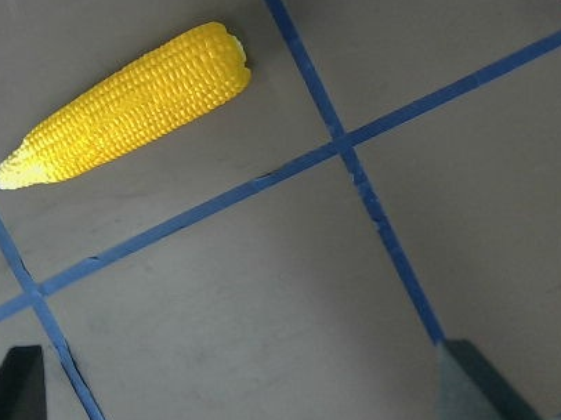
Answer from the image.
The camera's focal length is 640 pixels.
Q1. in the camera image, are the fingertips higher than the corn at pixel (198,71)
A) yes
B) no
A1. B

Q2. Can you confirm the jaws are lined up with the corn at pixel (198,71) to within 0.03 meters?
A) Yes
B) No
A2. B

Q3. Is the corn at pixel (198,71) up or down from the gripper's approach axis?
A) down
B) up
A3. B

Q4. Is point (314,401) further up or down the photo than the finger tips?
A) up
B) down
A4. B

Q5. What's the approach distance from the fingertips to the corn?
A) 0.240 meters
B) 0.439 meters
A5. A

